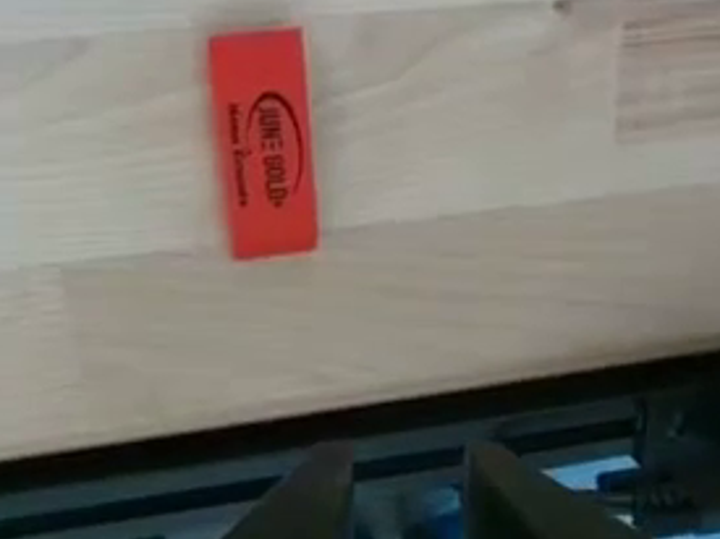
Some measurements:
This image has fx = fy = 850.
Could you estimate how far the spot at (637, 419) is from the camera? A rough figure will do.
About 24 cm
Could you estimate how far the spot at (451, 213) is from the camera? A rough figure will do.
About 21 cm
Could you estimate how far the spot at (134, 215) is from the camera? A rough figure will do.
About 19 cm
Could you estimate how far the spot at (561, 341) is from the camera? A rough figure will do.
About 23 cm
